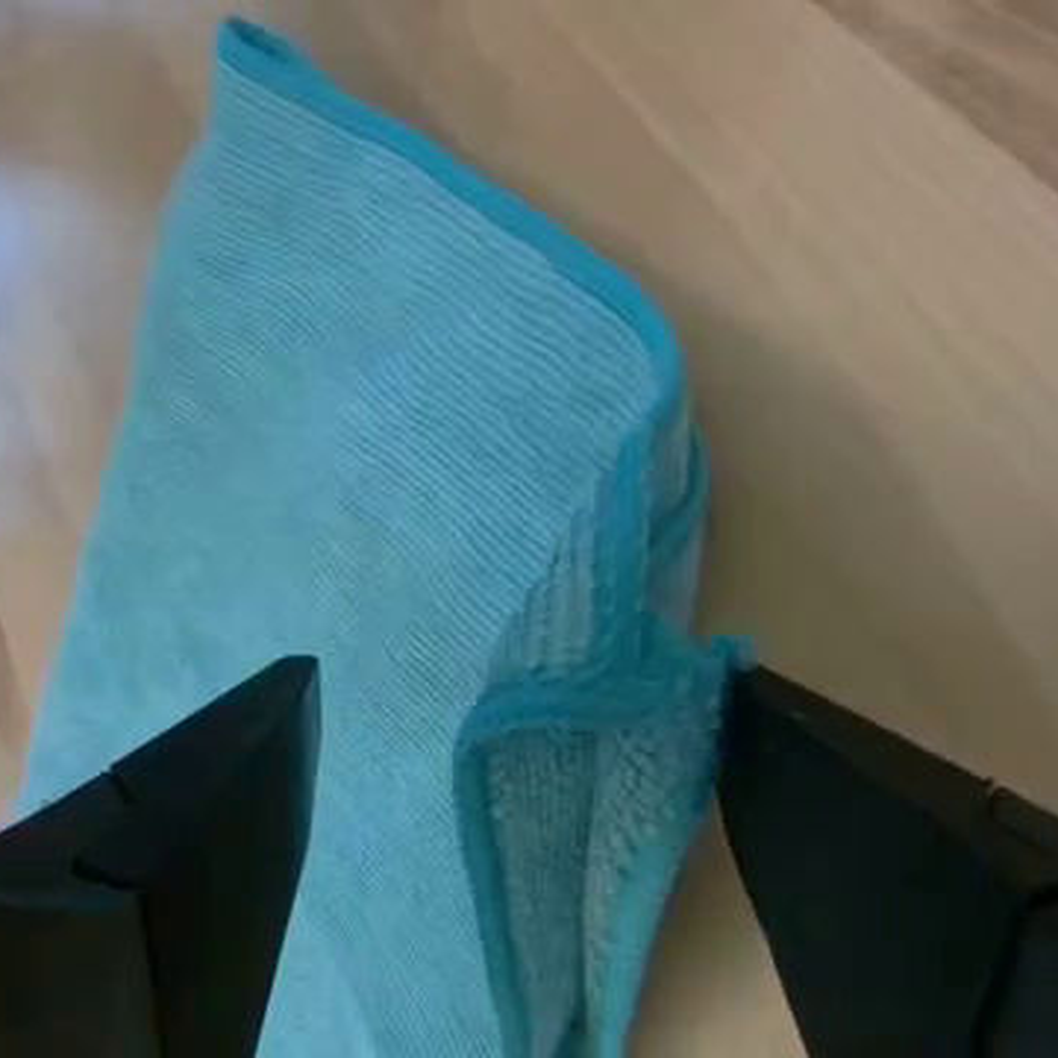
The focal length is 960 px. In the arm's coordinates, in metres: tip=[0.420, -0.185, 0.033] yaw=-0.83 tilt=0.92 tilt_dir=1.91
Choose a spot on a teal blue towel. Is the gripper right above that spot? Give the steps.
Teal blue towel: pixel (407, 480)
Where the gripper would land: (647, 680)
Offset right in the picture: about -0.058 m
Offset up in the picture: about 0.027 m
Picture right, in the arm's axes = (cos(yaw), sin(yaw)) = (cos(-0.83), sin(-0.83)) = (0.675, -0.738)
Picture up, in the arm's axes = (-sin(yaw), cos(yaw)) = (0.738, 0.675)
Move = offset right * picture right + offset up * picture up = -0.058 * (0.675, -0.738) + 0.027 * (0.738, 0.675) = (-0.019, 0.061) m
Goal = tip + move = (0.420, -0.185) + (-0.019, 0.061) = (0.401, -0.124) m
Distance to move = sqrt((-0.019)^2 + 0.061^2) = 0.064 m
Lined up (within 0.02 m)? 0.064 >= 0.02, so no
